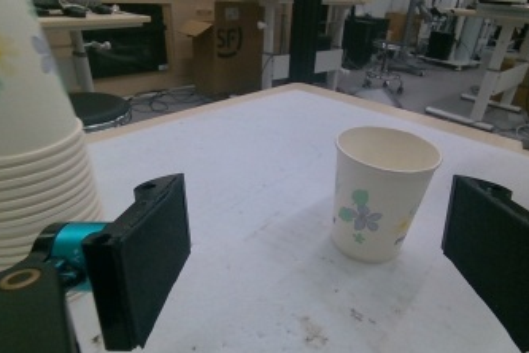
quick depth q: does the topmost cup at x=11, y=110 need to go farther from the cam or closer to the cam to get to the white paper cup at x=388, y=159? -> farther
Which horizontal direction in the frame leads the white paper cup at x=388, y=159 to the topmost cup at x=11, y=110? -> left
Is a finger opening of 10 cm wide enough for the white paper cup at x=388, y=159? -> yes
